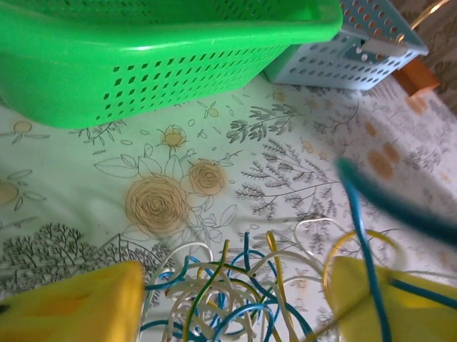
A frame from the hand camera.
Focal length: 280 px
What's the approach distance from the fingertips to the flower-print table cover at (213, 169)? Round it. The axial distance from the jaws to the flower-print table cover at (213, 169) is 12 centimetres.
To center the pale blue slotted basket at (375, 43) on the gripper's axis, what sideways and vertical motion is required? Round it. In the gripper's own frame, pointing the fingers straight at the pale blue slotted basket at (375, 43) calls for a shift of 14 centimetres to the right and 7 centimetres up.
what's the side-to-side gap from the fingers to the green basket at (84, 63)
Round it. The off-center distance of the green basket at (84, 63) from the gripper centerline is 5 centimetres to the left.
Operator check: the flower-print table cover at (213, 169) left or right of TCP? Relative to the gripper, the flower-print table cover at (213, 169) is on the left.
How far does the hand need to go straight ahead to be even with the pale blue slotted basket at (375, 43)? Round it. Projected onto the approach axis, the distance from the fingertips to the pale blue slotted basket at (375, 43) comes to 22 centimetres.
